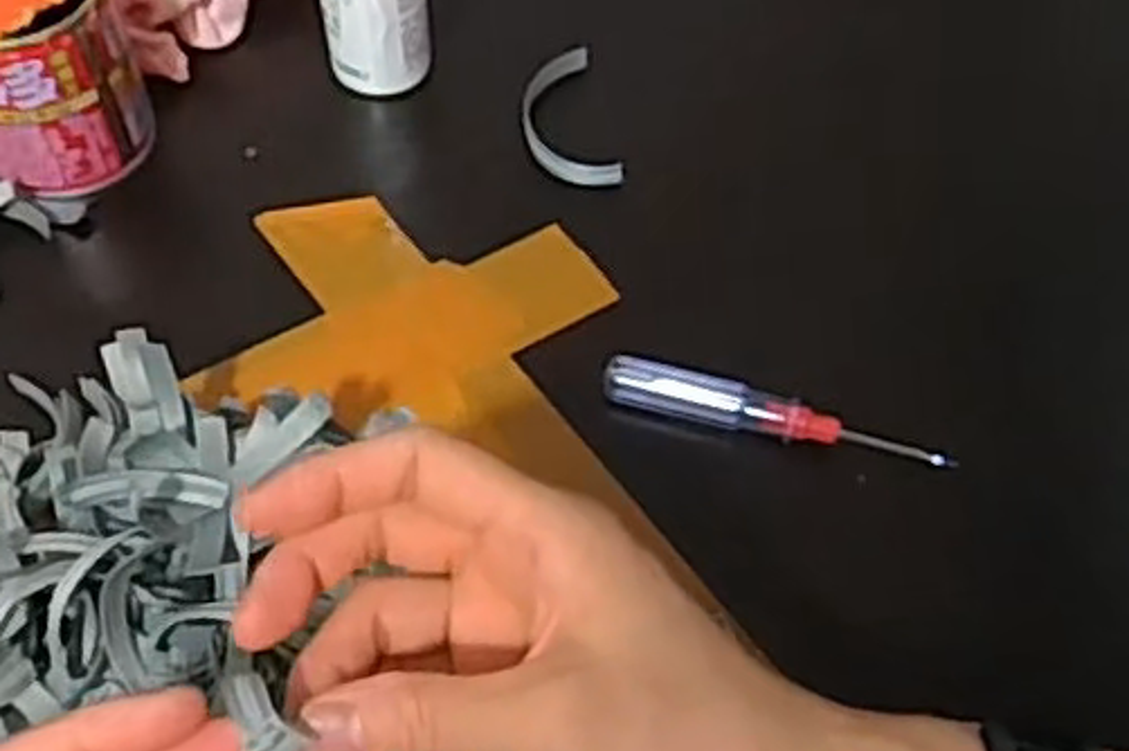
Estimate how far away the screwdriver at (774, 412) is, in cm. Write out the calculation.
Opposite edges: (602, 375), (955, 461)
True span parallel to the image plane ≈ 12.5 cm
Span in the image = √((955 - 602)² + (461 - 375)²) = 363 px
Focal length ≈ 1310 px
Depth = focal length · true span / span in the image = 1310 · 12.5 / 363 = 45.1 cm
